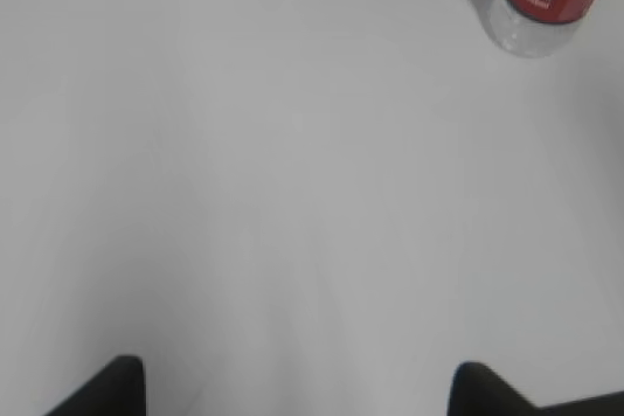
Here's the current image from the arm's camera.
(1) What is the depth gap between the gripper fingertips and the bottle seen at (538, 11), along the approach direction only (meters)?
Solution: 0.302 m
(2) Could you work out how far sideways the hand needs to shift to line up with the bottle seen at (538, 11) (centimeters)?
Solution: 15.5 cm right
